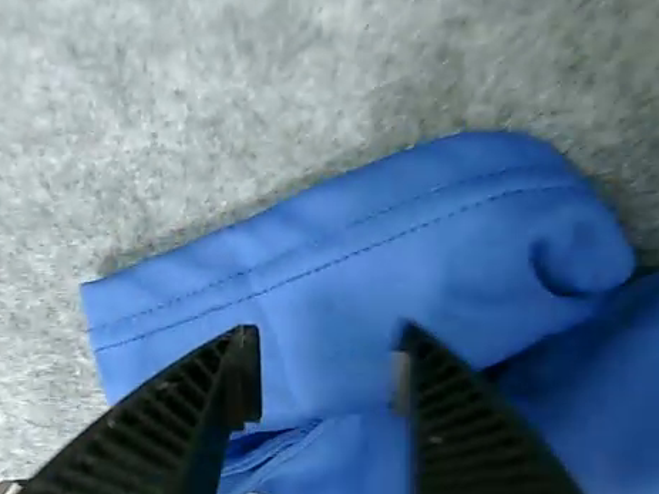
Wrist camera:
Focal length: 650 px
[request] From the camera's point of view, which is nearer: pixel (154, 342) or pixel (520, 298)? Tell me briefly.
[reply] Pixel (520, 298).
[request] Depth of pixel (174, 202) from the viewer? Roughly is fine. Tell me briefly.
[reply] I'd estimate 16 centimeters.
[request] How far back from the lens is pixel (473, 67)? Roughly is fine. Tell me briefly.
[reply] The camera is 13 centimeters from pixel (473, 67).
[request] Guess how far pixel (224, 86) is from the lens. Roughly is fine. Tell me briefly.
[reply] Approximately 14 centimeters.
[request] How far apart are pixel (174, 202) and pixel (473, 67) in real space, point to point? Roughly is fine. Tell me briefly.
[reply] Around 8 centimeters, point to point.
[request] How far off is pixel (434, 7) from whoever took this picture? Roughly is fine. Tell me briefly.
[reply] Around 13 centimeters.
[request] How far away from the viewer does pixel (396, 180) sit? Roughly is fine. Tell me briefly.
[reply] Approximately 14 centimeters.
